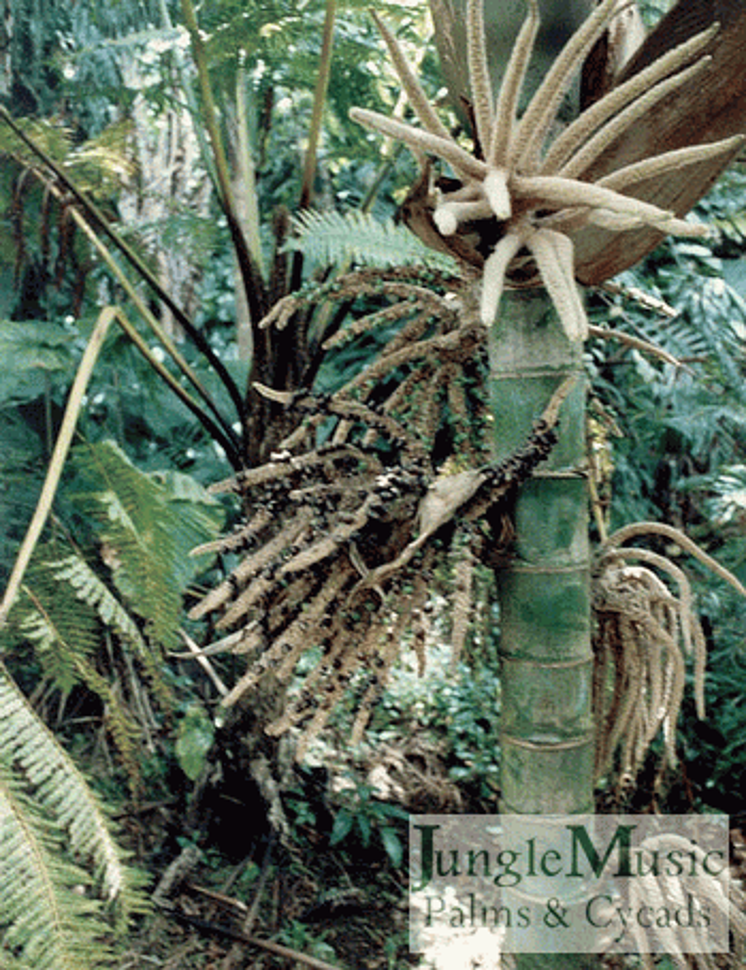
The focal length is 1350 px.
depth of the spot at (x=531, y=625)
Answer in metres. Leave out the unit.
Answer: 2.488
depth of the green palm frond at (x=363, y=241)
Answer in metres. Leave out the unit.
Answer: 3.178
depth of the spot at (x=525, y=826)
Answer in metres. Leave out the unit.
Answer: 2.502
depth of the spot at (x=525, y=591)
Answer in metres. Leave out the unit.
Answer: 2.492
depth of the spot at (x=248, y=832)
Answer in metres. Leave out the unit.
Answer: 4.185
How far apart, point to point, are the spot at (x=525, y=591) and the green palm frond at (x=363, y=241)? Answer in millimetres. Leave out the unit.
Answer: 1073
